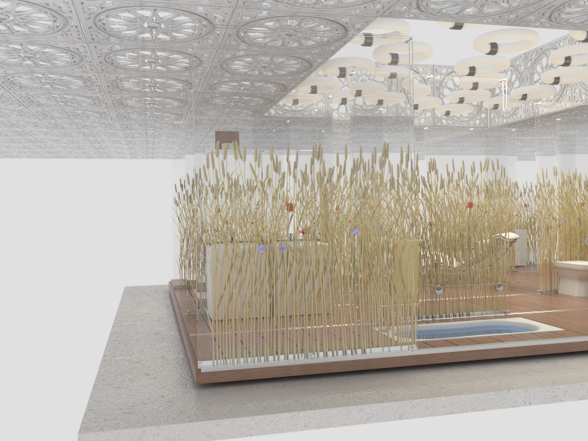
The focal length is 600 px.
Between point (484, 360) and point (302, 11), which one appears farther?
point (484, 360)

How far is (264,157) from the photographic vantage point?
4.64 m

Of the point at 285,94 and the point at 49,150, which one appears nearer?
the point at 285,94

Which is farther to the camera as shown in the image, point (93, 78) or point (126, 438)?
point (93, 78)

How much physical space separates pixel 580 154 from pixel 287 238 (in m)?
5.46

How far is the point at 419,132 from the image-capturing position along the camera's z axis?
630 cm

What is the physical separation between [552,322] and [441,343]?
1.59 meters

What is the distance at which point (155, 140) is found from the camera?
13.3m

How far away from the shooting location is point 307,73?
472cm

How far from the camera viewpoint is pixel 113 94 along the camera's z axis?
317 inches

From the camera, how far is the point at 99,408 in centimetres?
418

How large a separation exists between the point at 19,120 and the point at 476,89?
25.0ft

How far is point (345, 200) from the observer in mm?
4800

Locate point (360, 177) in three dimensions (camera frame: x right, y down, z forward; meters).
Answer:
(0.53, -0.34, 4.83)

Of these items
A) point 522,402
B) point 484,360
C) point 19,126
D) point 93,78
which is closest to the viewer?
point 522,402

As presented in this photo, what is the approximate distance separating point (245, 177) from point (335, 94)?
99 centimetres

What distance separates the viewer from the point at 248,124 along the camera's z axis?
4608 millimetres

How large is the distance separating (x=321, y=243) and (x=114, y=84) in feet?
13.5

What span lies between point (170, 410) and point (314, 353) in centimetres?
122

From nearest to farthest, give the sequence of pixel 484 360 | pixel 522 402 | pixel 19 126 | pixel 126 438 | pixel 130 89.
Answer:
pixel 126 438, pixel 522 402, pixel 484 360, pixel 130 89, pixel 19 126

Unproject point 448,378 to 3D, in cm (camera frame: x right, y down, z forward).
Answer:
(122, 125, 474)

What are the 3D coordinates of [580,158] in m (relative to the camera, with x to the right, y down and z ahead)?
(3.96, -0.86, 8.23)

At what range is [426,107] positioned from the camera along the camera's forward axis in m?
6.32
